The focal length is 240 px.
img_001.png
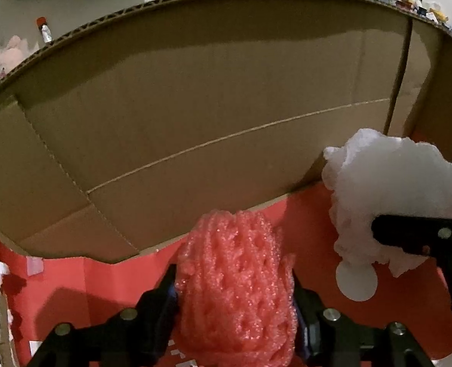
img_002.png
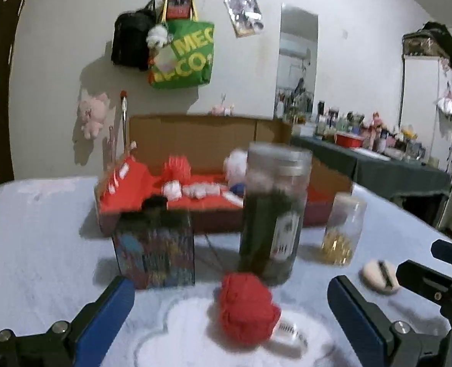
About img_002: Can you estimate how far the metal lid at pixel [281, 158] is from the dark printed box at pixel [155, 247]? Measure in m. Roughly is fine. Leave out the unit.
0.12
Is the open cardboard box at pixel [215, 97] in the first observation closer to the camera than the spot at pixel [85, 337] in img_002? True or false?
false
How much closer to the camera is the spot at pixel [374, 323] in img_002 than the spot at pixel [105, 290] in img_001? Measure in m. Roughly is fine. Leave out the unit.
0.07
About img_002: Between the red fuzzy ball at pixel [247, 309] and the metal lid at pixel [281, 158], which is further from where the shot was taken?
metal lid
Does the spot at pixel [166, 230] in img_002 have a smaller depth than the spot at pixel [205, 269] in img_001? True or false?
false
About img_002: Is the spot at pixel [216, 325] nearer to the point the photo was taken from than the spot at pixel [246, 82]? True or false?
true
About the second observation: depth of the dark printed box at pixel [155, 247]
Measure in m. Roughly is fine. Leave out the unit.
0.18
